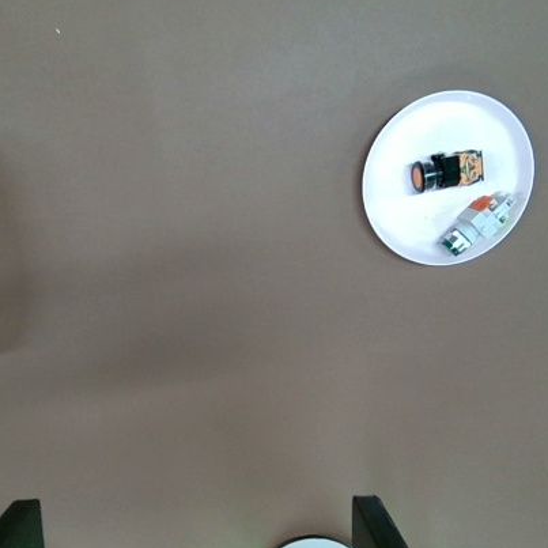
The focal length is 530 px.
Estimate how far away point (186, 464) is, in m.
0.694
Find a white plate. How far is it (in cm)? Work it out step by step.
Pixel: (443, 123)
Endpoints: (448, 91), (448, 264)
Size in the image = 264 - 91 = 173 px
Physical size ≈ 18.3 cm
Distance = focal length × physical size / size in the image = 530 × 18.3 / 173 = 56.1 cm
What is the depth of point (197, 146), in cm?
57.8
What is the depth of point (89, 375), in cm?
66.0
